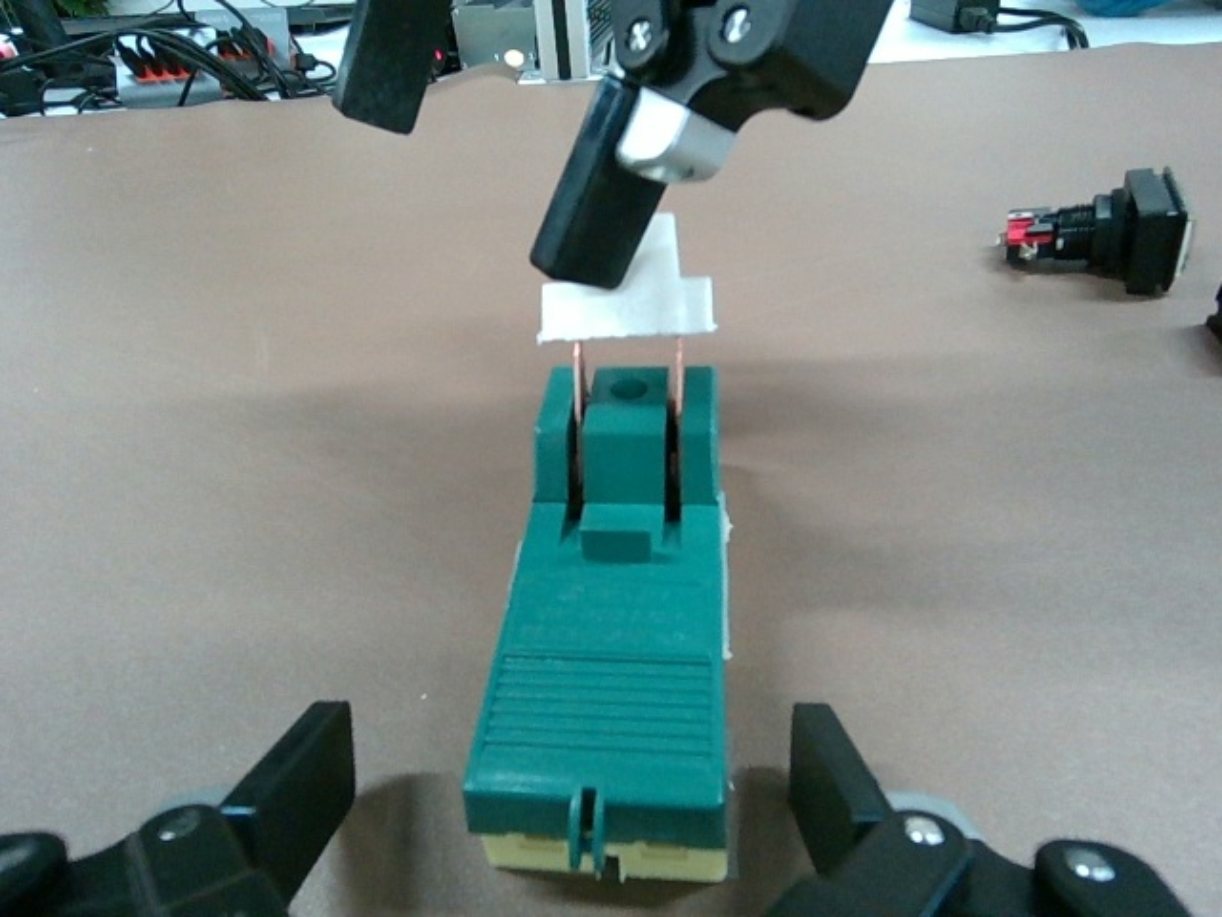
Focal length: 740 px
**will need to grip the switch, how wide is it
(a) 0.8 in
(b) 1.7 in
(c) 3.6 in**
(b) 1.7 in

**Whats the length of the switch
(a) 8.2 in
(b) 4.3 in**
(b) 4.3 in

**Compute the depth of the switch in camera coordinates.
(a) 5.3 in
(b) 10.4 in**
(a) 5.3 in

